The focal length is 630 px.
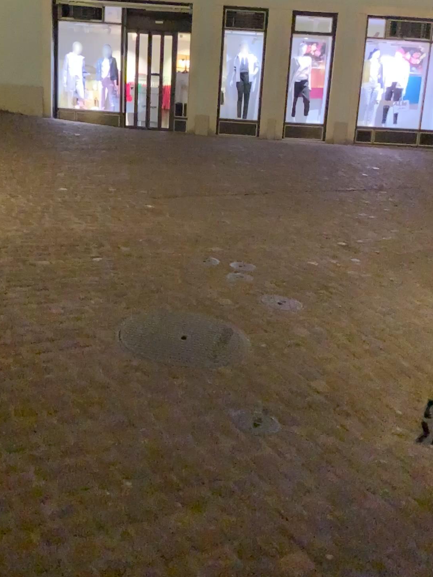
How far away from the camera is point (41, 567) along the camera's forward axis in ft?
5.73

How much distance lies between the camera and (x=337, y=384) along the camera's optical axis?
10.1 feet

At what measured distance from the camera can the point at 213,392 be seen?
2.85m

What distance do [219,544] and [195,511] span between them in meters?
0.16

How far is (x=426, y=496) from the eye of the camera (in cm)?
227

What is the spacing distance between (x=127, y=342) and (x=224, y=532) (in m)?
1.43

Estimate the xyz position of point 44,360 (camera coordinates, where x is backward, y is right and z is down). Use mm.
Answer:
(-2922, -798, 333)

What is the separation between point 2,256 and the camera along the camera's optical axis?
4.26m

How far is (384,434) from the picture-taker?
269cm

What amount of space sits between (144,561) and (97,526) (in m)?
0.20

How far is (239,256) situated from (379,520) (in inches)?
117

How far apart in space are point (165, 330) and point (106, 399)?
2.68 ft

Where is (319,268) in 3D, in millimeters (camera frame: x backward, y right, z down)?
(-4777, 787, -152)

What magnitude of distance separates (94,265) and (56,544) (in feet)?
8.71

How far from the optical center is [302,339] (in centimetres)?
354

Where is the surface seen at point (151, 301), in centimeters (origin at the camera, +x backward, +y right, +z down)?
(-381, -40, 8)

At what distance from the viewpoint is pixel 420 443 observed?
2.66m

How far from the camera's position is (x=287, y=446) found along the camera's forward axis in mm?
2497
